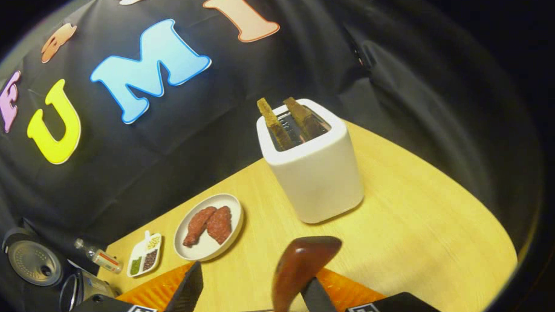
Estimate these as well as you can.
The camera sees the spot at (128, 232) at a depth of 584 mm.
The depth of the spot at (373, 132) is 777 mm.
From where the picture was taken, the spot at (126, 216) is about 564 mm away.
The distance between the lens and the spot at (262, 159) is 592 mm.
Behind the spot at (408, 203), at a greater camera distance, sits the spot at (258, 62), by 315 mm.
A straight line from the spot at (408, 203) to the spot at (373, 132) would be 596 mm long.
